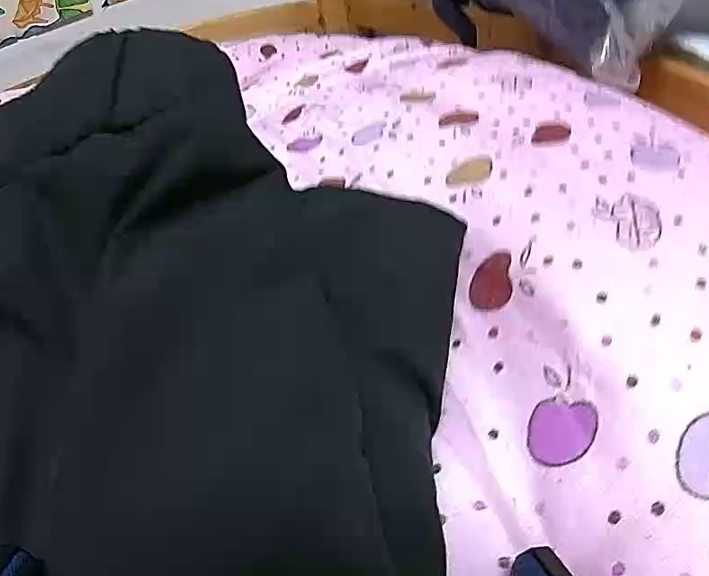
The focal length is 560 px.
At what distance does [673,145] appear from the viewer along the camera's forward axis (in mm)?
145

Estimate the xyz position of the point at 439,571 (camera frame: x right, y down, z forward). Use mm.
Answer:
(16, 46, 83)

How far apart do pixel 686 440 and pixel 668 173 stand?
83mm

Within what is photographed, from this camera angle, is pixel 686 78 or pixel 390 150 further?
pixel 686 78

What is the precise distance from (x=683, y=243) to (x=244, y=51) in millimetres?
407

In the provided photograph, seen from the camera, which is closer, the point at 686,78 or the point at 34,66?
the point at 686,78

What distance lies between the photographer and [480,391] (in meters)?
0.108

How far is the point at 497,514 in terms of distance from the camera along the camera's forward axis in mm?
88

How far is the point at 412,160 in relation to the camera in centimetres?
18.8

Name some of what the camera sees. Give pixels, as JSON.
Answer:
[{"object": "jacket", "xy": [42, 373]}]

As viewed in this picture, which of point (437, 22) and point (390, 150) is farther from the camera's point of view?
point (437, 22)

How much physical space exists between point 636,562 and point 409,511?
1.62 inches

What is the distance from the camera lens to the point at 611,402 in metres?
0.092

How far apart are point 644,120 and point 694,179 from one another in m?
0.046

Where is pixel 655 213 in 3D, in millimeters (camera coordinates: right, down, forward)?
(74, -21, 121)

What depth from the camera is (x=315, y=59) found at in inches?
14.11

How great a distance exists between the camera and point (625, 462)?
0.272 feet

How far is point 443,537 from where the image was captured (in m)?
0.088
